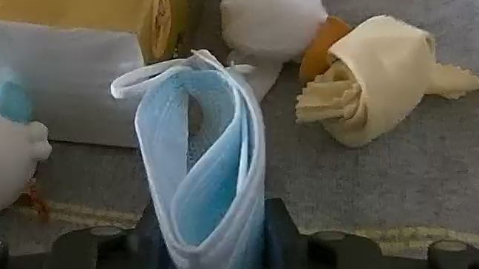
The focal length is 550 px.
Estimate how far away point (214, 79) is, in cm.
14.2
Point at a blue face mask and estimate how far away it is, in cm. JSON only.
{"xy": [210, 247], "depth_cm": 10.3}
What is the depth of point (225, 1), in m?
0.219
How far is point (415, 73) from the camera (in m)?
0.180
